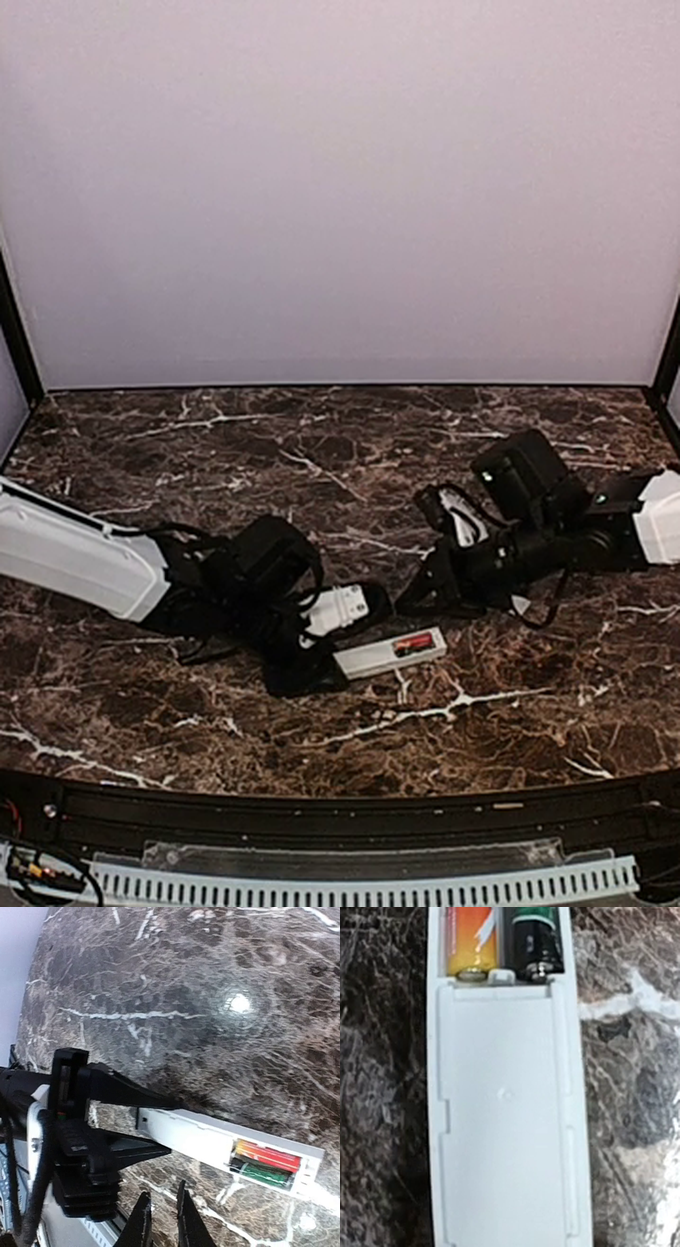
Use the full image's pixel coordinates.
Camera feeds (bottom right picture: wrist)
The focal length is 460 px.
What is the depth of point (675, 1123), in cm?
10.5
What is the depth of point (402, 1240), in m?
0.097
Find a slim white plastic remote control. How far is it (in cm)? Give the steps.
Location: (507, 1119)
Edge pixels: (427, 1066), (580, 1058)
Size in the image = sqrt((580 - 427)**2 + (1066 - 1058)**2) = 153 px
Actual size ~ 2.8 cm
Distance from the camera = focal length * actual size / size in the image = 460 * 2.8 / 153 = 8.4 cm
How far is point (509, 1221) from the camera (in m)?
0.077
